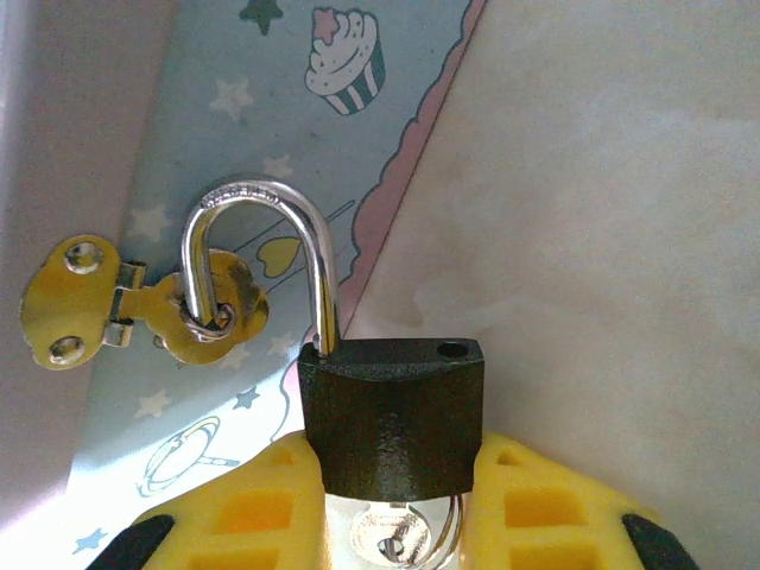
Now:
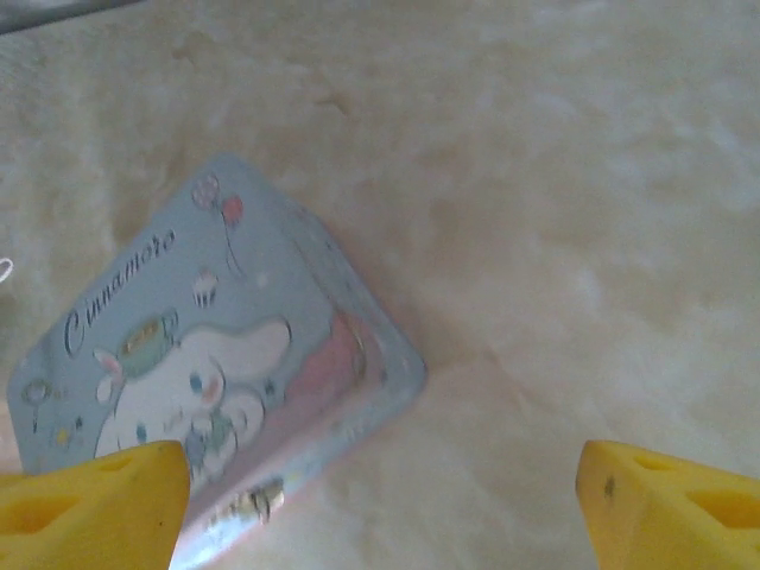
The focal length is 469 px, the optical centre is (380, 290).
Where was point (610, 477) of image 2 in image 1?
on the gripper
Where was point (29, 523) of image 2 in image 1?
on the gripper
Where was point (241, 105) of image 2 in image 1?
out of view
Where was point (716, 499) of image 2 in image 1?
on the gripper
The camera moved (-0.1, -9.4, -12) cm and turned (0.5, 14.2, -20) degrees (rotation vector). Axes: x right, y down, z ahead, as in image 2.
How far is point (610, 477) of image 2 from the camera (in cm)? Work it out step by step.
In image 1: it moves with the camera, so can't triangulate
Depth ≈ 8.2 cm
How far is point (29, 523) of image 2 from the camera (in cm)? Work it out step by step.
In image 1: it moves with the camera, so can't triangulate
Depth ≈ 7.1 cm
